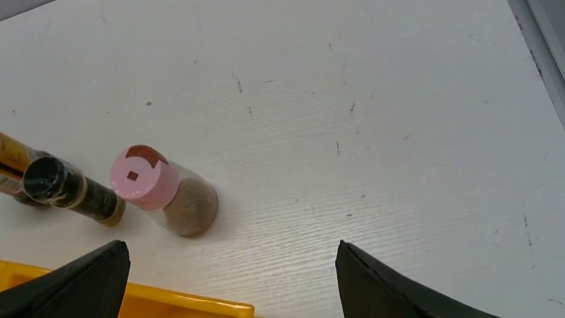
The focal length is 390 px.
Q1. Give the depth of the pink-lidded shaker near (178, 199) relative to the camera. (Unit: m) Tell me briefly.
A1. The z-distance from the camera to the pink-lidded shaker near (178, 199) is 0.336 meters.

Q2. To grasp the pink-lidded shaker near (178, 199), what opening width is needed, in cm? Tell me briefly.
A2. A gripper closing on the pink-lidded shaker near (178, 199) needs an opening of about 4.9 centimeters.

